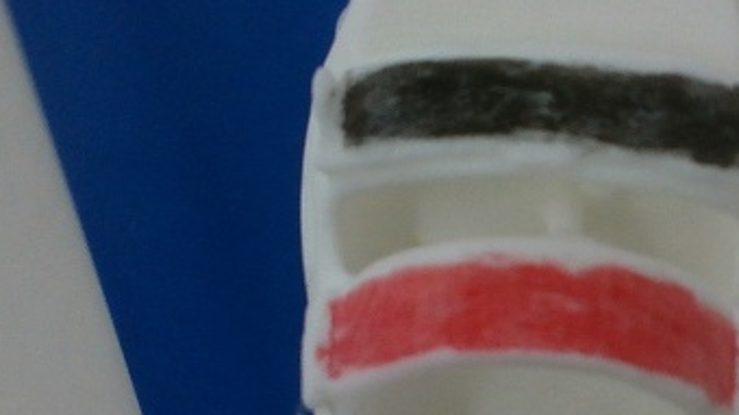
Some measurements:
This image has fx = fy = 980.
Report the depth value at the mat seen at (x=190, y=124). In centimeters, please.

20.3 cm

Report the depth value at the shoe seen at (x=535, y=277). In centimeters, please.

8.5 cm

Report the depth value at point (x=103, y=170). In centimeters, please.

20.4 cm

Report the depth value at point (x=9, y=74). In centimeters, please.

20.5 cm

